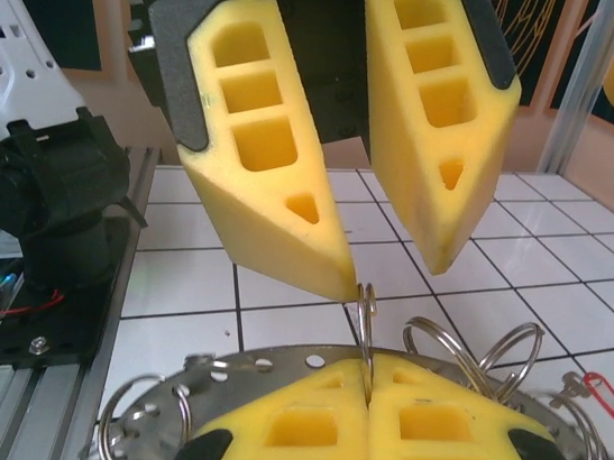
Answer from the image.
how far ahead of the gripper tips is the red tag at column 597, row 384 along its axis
21.8 centimetres.
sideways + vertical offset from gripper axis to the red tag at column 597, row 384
21.0 centimetres right; 23.3 centimetres down.
